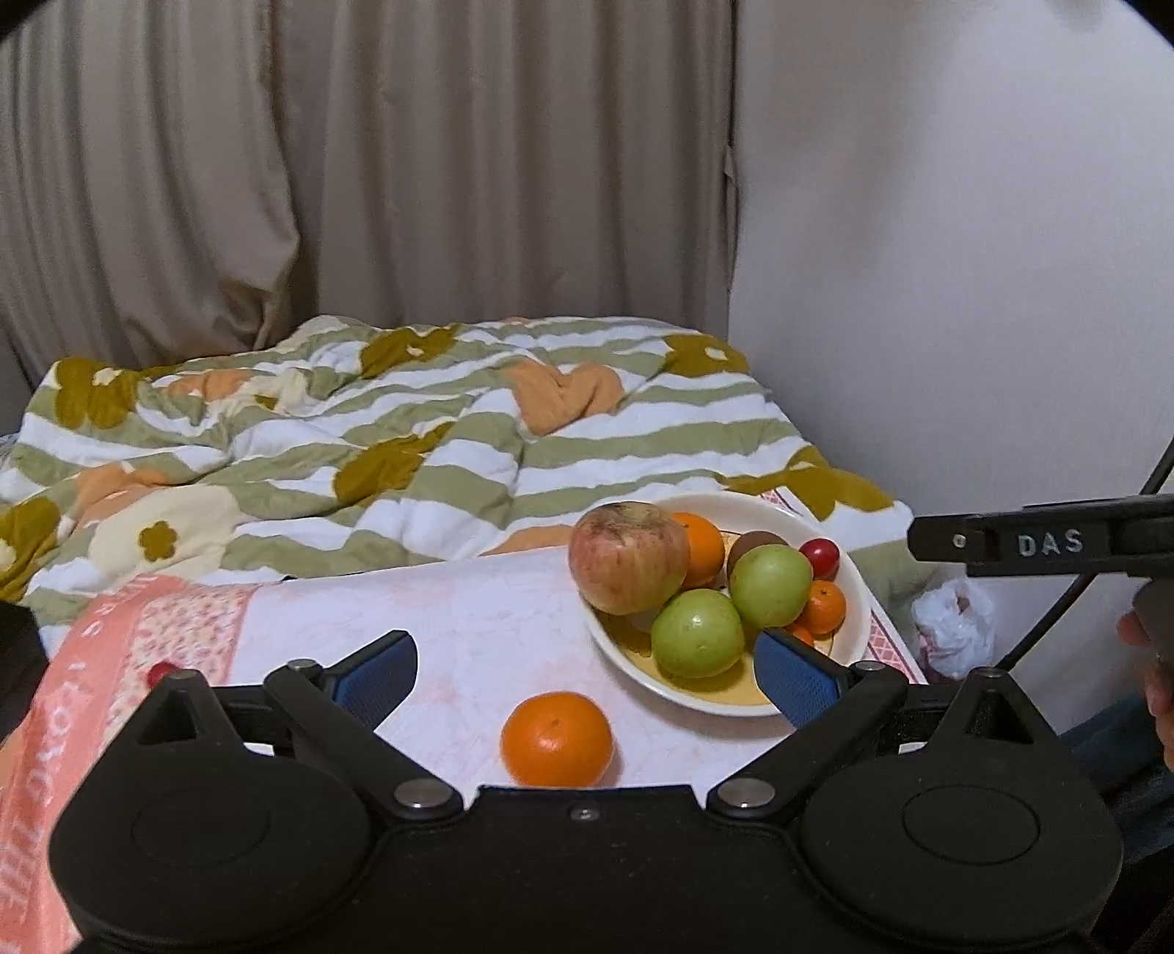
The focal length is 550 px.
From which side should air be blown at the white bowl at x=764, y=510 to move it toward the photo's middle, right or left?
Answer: right
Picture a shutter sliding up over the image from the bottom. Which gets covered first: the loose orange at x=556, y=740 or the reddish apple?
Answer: the loose orange
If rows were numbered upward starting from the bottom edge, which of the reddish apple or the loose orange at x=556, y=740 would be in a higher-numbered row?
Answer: the reddish apple
